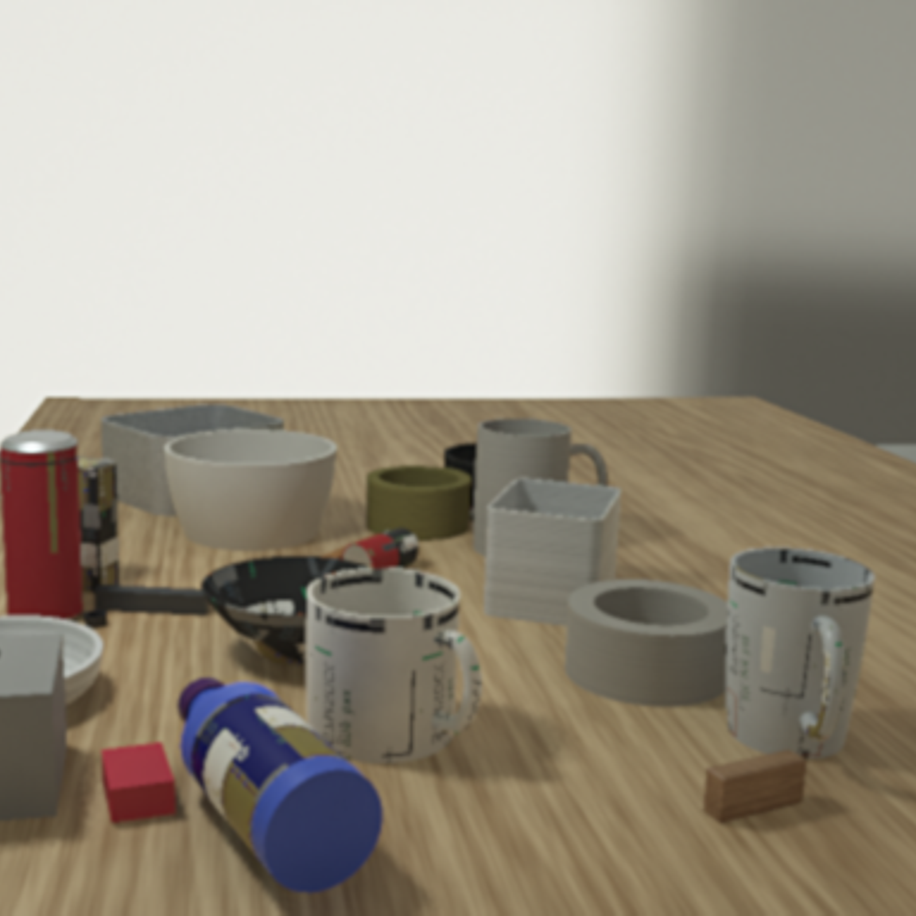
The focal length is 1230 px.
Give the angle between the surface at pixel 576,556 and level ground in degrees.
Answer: about 90°
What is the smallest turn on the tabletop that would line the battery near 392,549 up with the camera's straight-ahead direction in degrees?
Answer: about 35°
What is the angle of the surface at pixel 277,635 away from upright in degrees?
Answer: about 39°
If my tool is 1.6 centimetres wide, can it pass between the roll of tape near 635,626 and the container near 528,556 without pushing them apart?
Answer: yep
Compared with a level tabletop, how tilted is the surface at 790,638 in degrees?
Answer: about 88°
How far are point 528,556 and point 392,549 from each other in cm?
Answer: about 14.0 centimetres
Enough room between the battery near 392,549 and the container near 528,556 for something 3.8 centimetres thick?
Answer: yep
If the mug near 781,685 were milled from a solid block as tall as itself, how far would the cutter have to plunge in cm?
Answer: about 10.0 centimetres
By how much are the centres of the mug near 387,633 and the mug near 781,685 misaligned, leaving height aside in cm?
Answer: about 24.4 centimetres
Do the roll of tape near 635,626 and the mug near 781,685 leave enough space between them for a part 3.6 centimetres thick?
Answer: nope
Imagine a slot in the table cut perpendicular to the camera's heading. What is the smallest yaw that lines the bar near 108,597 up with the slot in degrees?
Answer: about 2°
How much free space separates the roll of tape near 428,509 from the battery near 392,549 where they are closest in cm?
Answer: about 6.7 centimetres
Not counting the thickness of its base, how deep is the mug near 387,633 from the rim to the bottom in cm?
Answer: about 8.0 centimetres
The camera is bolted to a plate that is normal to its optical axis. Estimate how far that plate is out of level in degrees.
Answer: about 77°
